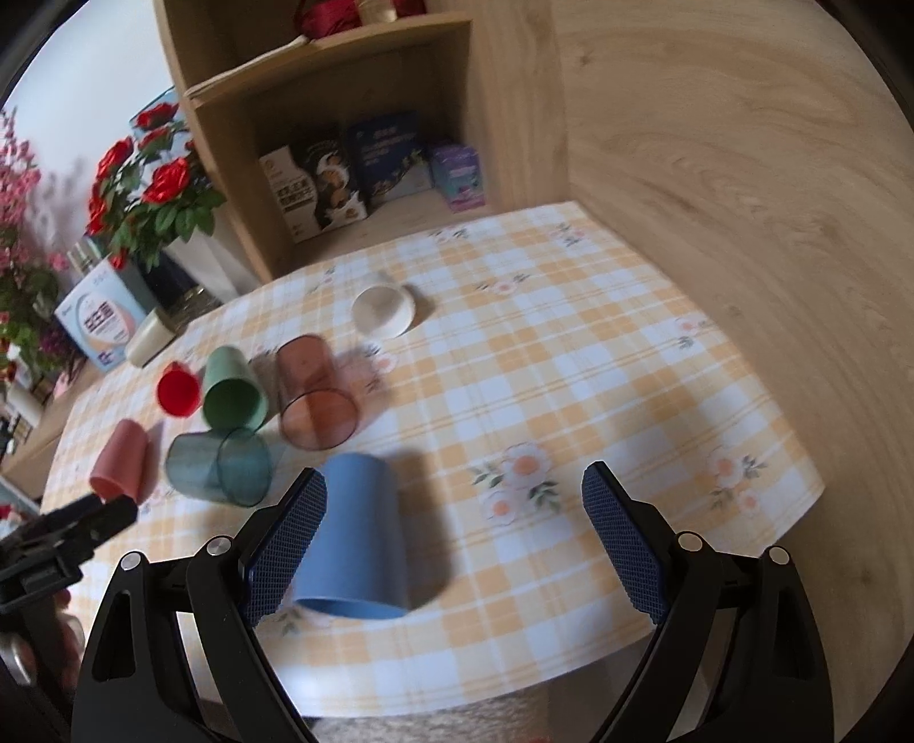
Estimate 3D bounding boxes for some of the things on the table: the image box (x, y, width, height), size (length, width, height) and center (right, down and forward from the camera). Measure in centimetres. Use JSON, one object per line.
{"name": "transparent brown cup", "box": [276, 335, 83, 116], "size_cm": [8.7, 6.5, 6.7], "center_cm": [-12.2, 1.8, 30.1]}

